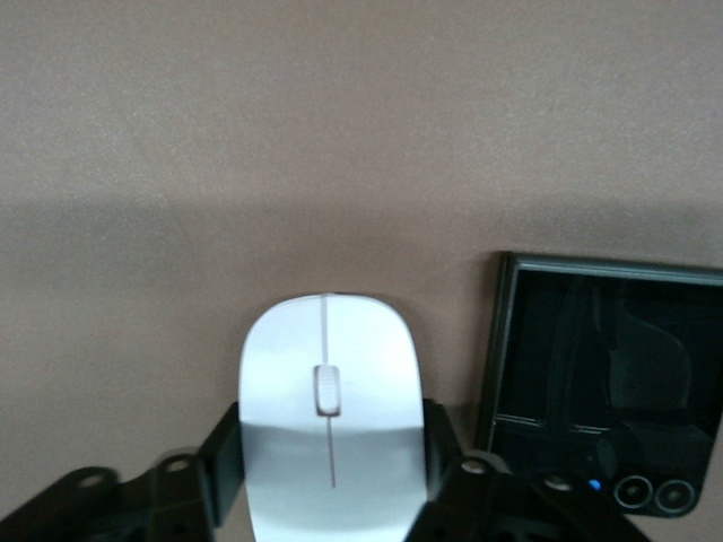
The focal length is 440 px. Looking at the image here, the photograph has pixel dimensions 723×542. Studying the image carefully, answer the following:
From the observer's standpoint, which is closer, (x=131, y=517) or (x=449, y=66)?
(x=131, y=517)

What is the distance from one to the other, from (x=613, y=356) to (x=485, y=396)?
4.1 cm

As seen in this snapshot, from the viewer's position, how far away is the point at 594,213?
0.14 m

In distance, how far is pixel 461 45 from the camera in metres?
0.13

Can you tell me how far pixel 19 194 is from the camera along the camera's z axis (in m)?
0.14

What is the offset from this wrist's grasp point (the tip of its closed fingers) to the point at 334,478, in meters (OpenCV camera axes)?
(0.001, -0.001, -0.032)

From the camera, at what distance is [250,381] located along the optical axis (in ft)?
0.44

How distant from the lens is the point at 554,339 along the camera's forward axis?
0.13 m

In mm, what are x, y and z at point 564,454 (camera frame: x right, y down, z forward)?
(64, 57, 139)

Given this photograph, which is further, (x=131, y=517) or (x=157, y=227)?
(x=157, y=227)

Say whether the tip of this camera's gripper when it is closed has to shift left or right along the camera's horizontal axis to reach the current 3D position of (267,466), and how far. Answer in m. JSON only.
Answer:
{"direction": "left", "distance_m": 0.020}

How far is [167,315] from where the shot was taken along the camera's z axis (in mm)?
150

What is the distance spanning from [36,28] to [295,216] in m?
0.10

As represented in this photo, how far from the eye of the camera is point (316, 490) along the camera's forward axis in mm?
133

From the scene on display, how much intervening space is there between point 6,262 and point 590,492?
191 millimetres

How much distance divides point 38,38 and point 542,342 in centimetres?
18.2

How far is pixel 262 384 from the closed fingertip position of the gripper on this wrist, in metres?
0.05

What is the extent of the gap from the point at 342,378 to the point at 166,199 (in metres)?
0.08

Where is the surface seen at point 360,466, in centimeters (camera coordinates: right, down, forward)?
(-0.1, 5.8, 13.2)

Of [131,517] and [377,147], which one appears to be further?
[377,147]

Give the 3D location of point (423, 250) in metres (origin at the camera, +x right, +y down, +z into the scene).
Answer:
(0.019, -0.008, 0.143)

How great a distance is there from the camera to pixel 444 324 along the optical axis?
14.7 cm

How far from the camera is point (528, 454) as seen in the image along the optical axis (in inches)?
5.49

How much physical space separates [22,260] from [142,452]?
0.08 metres
